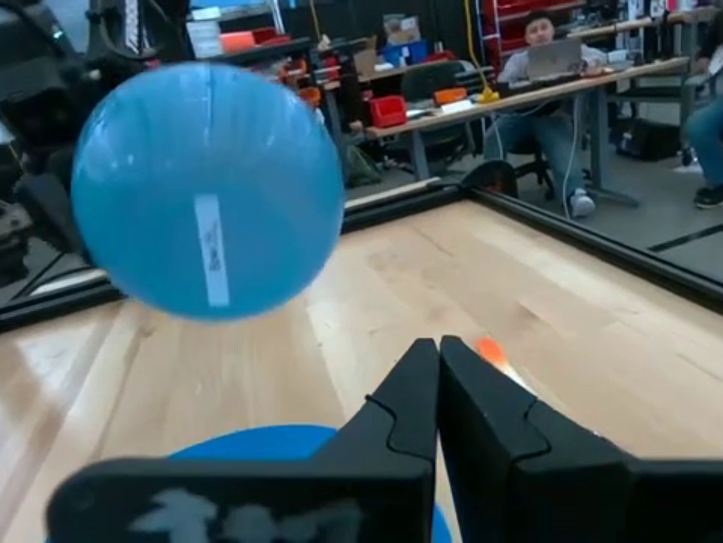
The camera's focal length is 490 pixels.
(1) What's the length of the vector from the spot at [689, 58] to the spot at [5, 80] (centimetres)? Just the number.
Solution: 344.7
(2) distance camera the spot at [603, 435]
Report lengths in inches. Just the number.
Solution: 11.5
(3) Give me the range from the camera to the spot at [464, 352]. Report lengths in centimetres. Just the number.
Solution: 9.5
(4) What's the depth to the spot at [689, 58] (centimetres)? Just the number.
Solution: 275.3
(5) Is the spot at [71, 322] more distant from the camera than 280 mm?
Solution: Yes
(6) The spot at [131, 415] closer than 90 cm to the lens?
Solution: Yes
